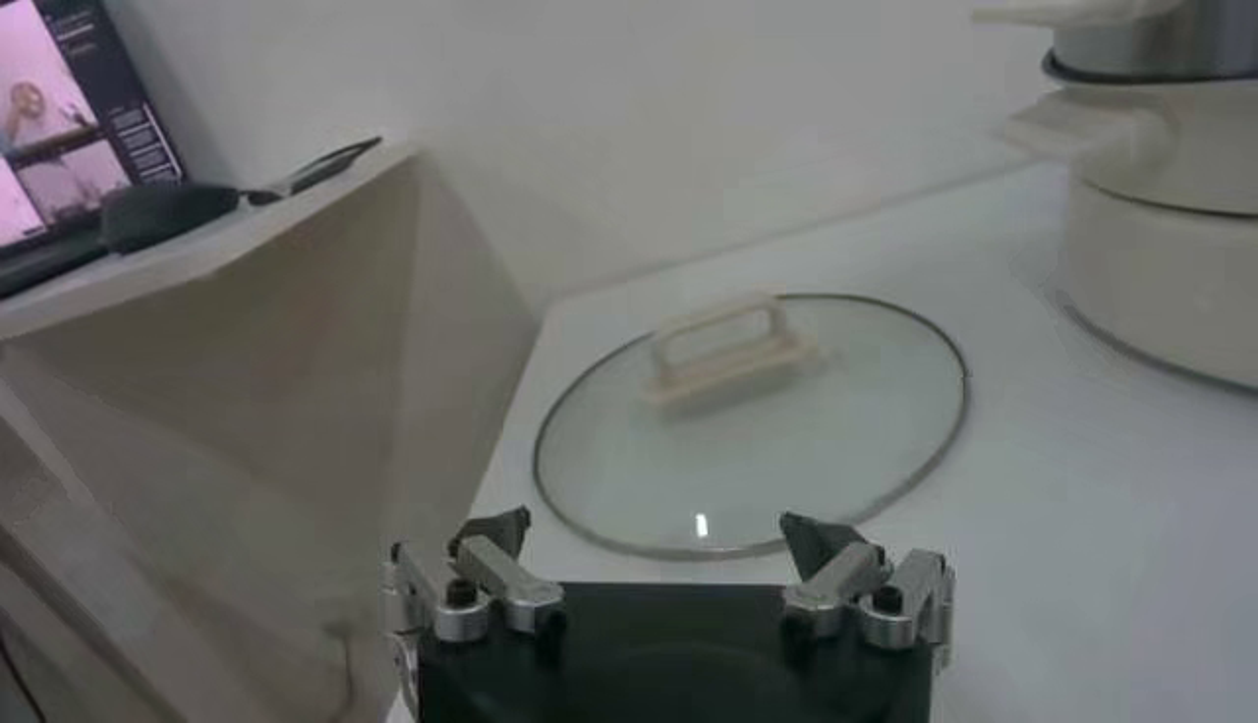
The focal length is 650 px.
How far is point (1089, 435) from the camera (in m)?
0.312
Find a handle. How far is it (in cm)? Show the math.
Location: (775, 350)
Opposite edges: (655, 367), (789, 324)
Size in the image = sqrt((789 - 655)^2 + (367 - 324)^2) = 141 px
Actual size: about 9.0 cm
Distance = focal length * actual size / size in the image = 650 * 9.0 / 141 = 41.5 cm
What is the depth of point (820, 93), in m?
0.607
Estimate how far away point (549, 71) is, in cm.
61.1
